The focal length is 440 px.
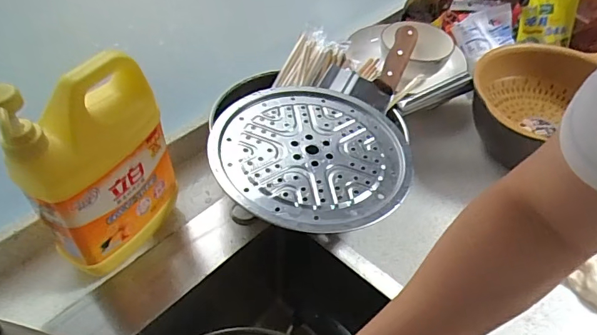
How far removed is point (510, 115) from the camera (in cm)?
67.7

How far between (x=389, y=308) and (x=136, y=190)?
282 millimetres

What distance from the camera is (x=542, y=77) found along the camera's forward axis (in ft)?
2.351

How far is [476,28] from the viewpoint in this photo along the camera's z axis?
0.832 m

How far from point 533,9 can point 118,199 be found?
2.490 ft

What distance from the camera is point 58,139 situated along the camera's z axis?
15.04 inches

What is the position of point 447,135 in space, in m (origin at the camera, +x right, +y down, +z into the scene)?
(0.234, -0.050, 0.702)

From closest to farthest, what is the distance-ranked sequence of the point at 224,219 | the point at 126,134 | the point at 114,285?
the point at 126,134 → the point at 114,285 → the point at 224,219

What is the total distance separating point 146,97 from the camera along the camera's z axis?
44.8 centimetres

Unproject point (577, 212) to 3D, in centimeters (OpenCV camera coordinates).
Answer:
(19.0, 3.0, 30.2)

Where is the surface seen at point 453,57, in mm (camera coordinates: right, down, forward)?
(251, -179, 722)

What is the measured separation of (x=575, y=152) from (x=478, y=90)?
0.406 meters

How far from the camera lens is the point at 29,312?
0.480m

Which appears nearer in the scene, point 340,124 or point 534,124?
point 340,124

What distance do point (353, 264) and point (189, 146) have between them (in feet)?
0.911

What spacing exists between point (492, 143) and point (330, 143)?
0.799ft

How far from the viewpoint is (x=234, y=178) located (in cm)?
50.3

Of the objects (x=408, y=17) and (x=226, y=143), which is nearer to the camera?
(x=226, y=143)

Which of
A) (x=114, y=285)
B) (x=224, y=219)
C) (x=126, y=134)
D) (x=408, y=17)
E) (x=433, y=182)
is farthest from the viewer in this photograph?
(x=408, y=17)

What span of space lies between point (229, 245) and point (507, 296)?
12.72 inches

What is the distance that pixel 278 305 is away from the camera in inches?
28.41

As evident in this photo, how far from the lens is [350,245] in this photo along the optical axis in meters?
0.548

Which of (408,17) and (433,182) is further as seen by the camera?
(408,17)
